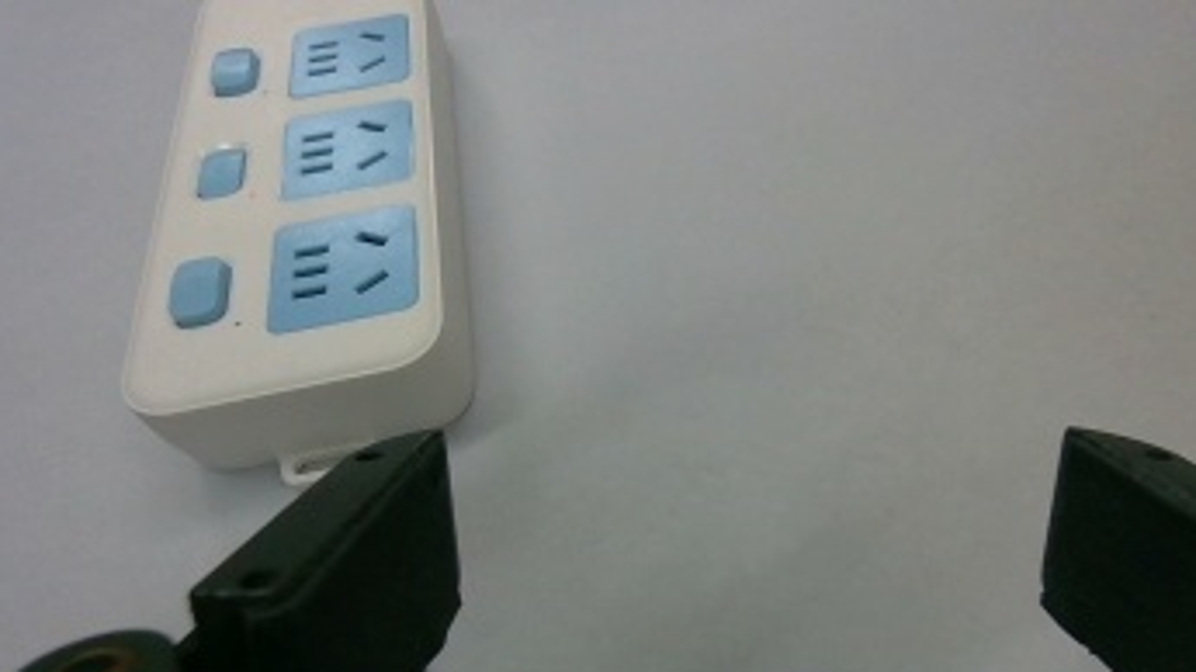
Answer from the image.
If we cropped this photo down to only its right half, would the white power strip still be in it?

no

If a hook dragged the white power strip horizontally until it reached the nearer side edge of the picture, would it move left or right?

left

